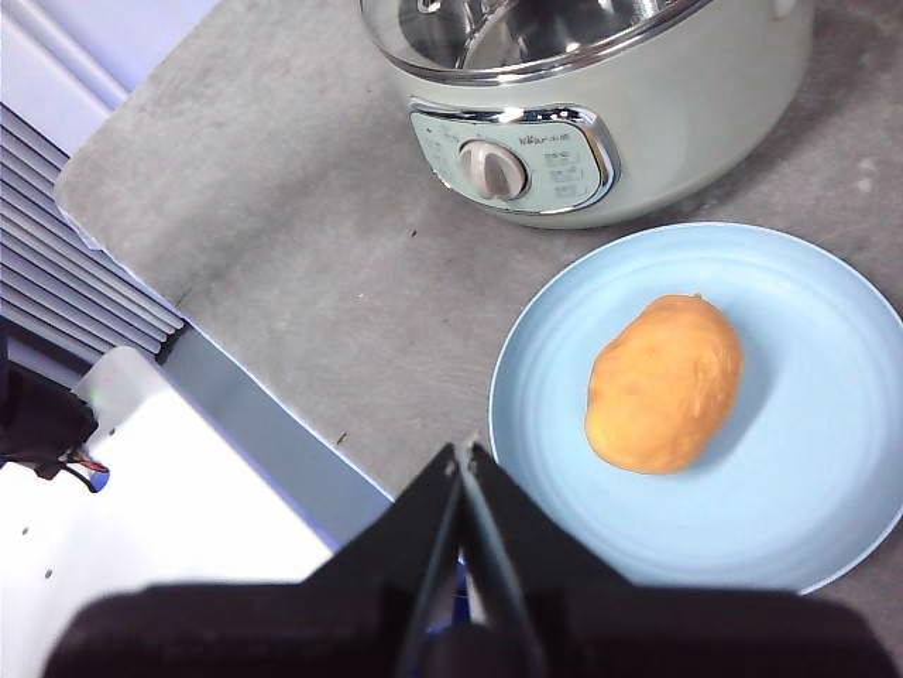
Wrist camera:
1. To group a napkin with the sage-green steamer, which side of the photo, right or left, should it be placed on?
right
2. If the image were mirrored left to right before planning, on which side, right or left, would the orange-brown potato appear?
left
